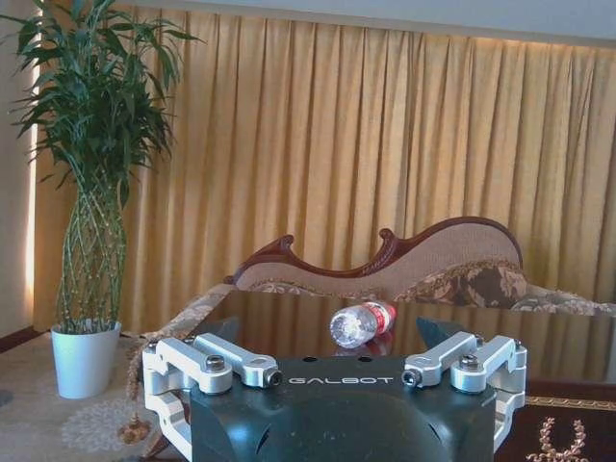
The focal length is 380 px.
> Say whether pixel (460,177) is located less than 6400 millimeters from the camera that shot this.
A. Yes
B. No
A.
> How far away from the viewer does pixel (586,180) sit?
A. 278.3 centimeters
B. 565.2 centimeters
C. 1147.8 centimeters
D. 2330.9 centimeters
A.
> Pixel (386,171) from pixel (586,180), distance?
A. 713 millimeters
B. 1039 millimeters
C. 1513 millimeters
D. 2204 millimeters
C.
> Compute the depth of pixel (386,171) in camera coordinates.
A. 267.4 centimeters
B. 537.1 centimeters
A.
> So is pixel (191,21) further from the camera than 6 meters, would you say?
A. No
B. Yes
A.
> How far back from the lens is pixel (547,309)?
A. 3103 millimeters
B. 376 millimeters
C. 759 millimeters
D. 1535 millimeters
D.
